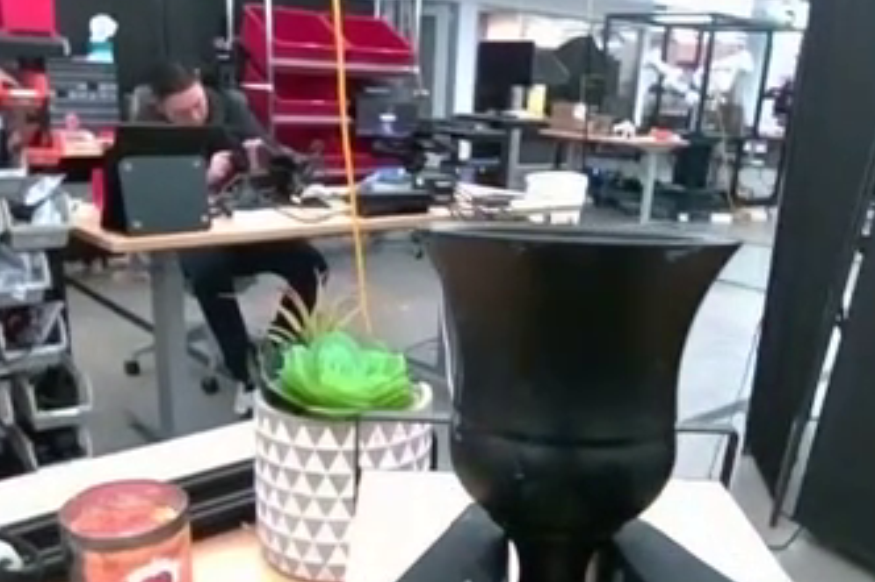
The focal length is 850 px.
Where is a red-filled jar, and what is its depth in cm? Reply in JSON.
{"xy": [125, 525], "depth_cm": 50.5}
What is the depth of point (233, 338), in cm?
280.2
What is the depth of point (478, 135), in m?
4.895
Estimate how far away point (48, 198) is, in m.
2.005
